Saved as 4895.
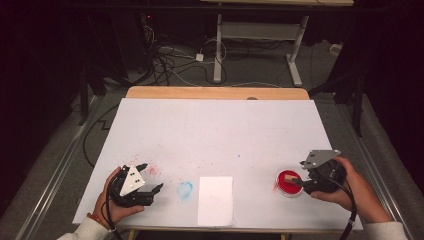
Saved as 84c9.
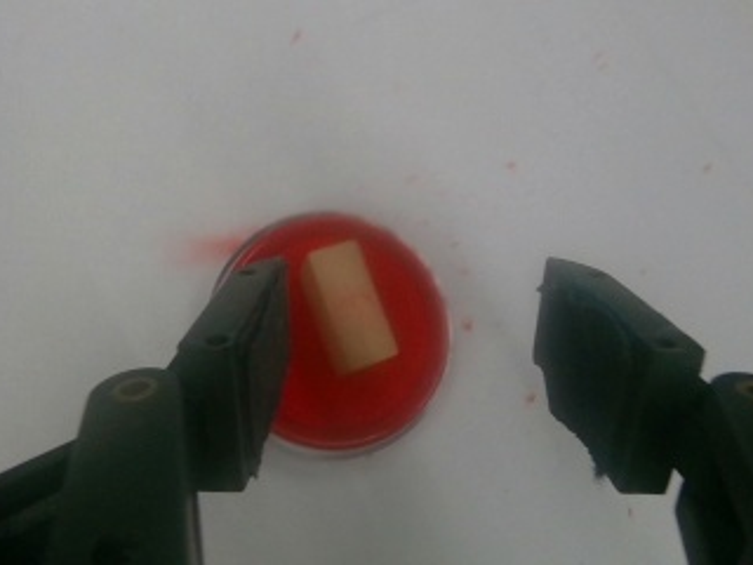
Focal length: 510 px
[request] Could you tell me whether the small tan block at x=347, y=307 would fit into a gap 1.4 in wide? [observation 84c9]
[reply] Yes.
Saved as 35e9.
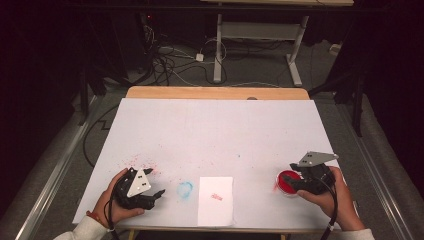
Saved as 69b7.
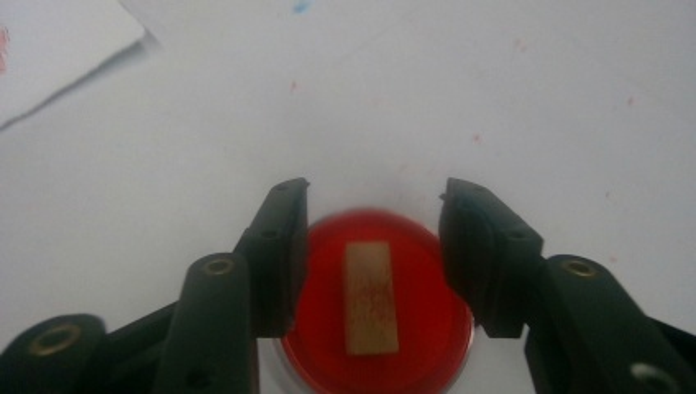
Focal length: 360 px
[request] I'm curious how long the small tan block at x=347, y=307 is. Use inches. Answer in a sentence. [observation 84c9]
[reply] The object referred to as the small tan block at x=347, y=307 is roughly 1.3 in long.
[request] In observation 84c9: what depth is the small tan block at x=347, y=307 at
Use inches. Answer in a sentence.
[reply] In camera coordinates, the small tan block at x=347, y=307 has a depth of 5.4 in.
